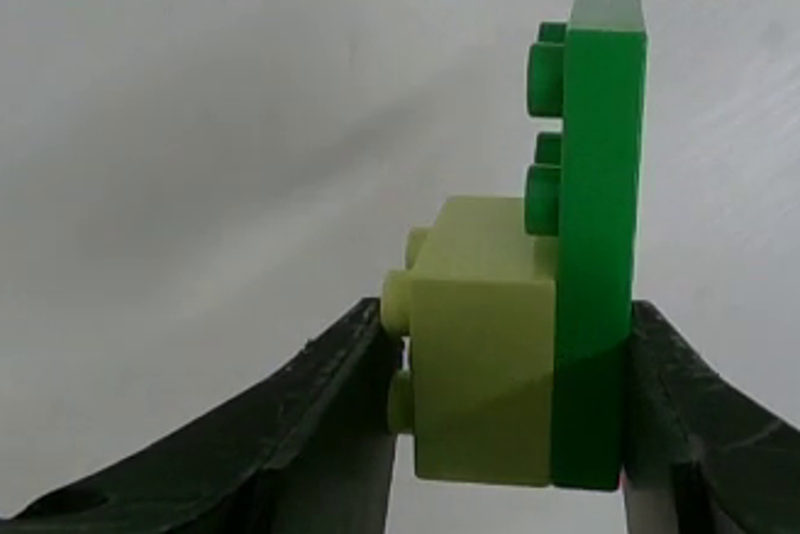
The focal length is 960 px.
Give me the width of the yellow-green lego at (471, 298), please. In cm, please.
To fit around the yellow-green lego at (471, 298), the fingers should spread 2 centimeters.

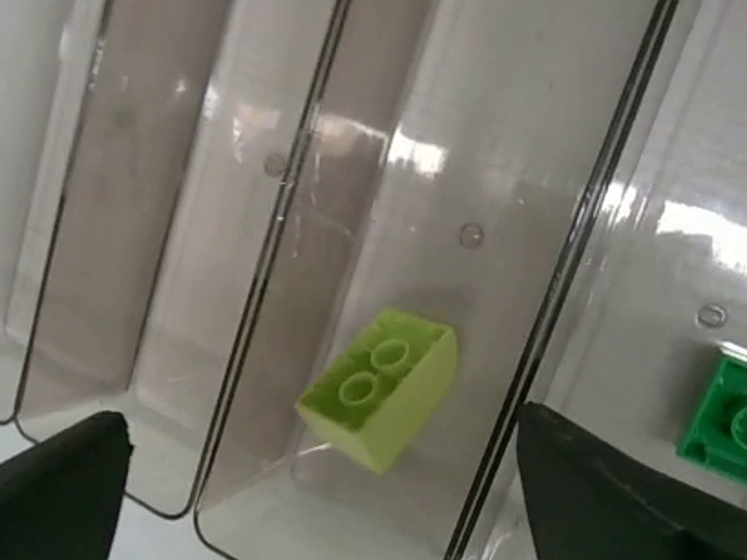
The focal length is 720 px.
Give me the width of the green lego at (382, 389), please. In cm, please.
To fit around the green lego at (382, 389), the fingers should spread 5 centimeters.

